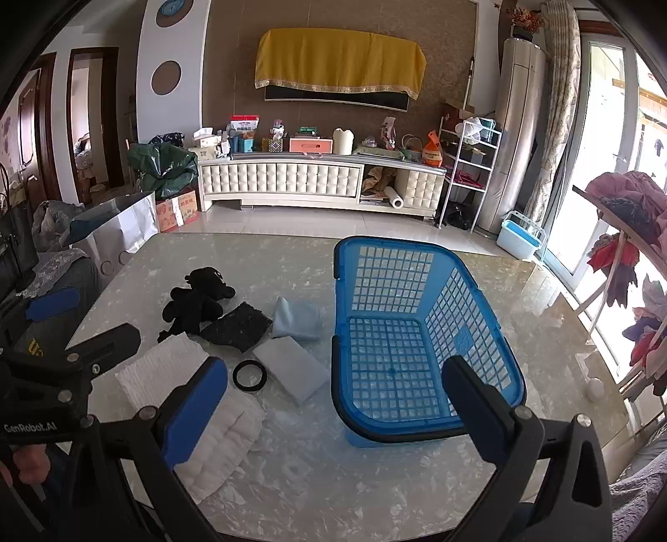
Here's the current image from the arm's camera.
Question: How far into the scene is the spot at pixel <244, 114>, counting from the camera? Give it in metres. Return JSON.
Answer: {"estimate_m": 1.50}

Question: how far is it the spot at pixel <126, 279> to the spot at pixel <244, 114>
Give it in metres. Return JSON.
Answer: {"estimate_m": 1.66}

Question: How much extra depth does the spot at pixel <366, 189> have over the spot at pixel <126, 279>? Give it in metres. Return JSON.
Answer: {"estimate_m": 1.36}

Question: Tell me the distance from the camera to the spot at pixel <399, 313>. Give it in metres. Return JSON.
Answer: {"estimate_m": 0.41}

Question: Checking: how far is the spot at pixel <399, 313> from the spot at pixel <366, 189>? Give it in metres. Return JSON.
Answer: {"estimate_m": 1.57}

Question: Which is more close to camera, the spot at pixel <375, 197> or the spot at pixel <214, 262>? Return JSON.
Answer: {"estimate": "spot at pixel <214, 262>"}

